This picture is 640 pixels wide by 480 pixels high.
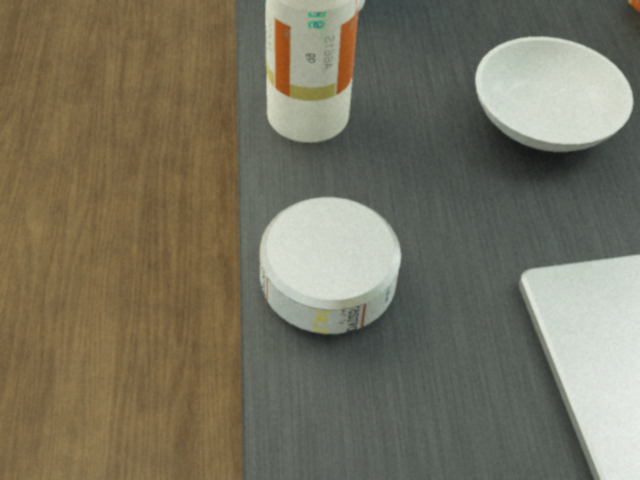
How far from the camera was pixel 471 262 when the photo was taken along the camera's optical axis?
569 mm

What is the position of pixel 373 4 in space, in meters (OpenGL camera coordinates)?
(0.044, 0.196, -0.730)

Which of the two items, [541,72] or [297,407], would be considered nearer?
[297,407]

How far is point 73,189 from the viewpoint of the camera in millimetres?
1616

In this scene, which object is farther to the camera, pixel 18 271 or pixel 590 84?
pixel 18 271

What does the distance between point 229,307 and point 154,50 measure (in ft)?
2.219

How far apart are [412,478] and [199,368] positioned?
954 millimetres

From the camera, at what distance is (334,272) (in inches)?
20.35

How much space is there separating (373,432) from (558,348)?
0.398 ft

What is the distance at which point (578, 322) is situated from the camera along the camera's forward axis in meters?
0.529

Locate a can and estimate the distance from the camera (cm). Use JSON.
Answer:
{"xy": [329, 265], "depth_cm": 52.0}

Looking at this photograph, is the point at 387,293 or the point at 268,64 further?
the point at 268,64

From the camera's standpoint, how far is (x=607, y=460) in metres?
0.475

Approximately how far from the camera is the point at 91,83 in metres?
1.792

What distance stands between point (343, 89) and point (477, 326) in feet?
0.617

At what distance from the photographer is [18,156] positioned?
5.450 ft

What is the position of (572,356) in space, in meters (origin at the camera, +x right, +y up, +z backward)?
(0.148, -0.068, -0.515)

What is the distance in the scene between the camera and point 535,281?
547mm
